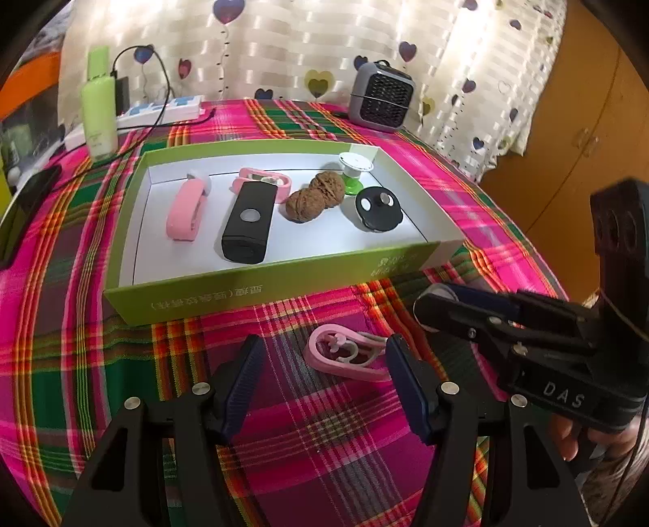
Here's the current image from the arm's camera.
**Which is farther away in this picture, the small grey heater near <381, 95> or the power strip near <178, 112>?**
the small grey heater

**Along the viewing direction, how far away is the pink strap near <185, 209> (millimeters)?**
140 millimeters

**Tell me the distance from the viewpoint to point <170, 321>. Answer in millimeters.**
117 millimeters

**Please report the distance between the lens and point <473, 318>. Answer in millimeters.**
111 millimeters

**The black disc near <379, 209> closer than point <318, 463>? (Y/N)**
N

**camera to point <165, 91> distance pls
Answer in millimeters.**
261 millimeters

